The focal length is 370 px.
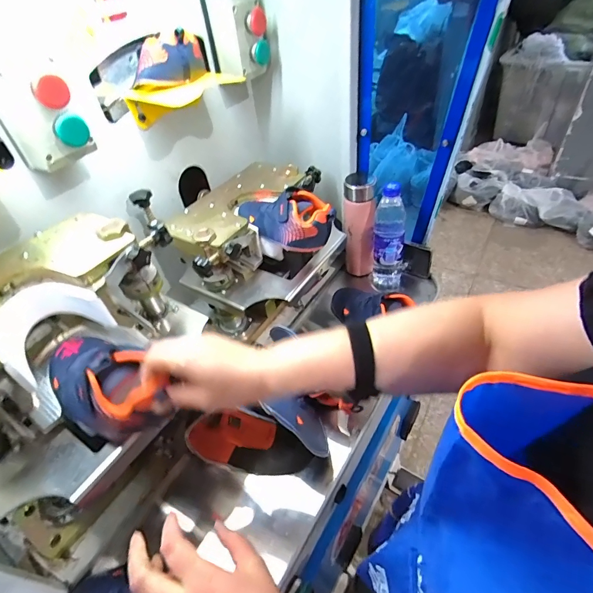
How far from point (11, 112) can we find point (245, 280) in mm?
385

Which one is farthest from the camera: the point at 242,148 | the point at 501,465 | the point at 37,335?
the point at 242,148

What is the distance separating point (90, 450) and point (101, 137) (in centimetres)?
44.9

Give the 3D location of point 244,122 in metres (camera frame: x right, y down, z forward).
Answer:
(-0.115, -0.387, 0.815)

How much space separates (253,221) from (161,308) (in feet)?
0.71

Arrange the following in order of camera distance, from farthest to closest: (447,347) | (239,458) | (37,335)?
(239,458) > (37,335) > (447,347)

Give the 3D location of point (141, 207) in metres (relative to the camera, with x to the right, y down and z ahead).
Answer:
(-0.263, -0.151, 0.621)

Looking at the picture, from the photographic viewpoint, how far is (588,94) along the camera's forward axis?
1901 millimetres

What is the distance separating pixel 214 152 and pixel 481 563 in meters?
0.77

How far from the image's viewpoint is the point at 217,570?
1.016ft

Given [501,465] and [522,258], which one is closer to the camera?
[501,465]

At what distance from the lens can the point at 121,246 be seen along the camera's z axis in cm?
44.8

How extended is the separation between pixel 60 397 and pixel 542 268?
2128 mm

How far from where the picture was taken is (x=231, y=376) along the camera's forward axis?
0.36 meters

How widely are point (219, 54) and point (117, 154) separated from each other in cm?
27.7

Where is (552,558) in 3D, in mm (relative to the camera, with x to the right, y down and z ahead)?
(125, 127, 179)

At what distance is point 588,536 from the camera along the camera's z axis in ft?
0.52

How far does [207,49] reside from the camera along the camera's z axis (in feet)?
2.23

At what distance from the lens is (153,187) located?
25.77 inches

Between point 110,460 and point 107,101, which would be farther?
point 107,101

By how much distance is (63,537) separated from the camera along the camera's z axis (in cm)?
50.5

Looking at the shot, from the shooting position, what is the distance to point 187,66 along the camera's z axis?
55.9 centimetres
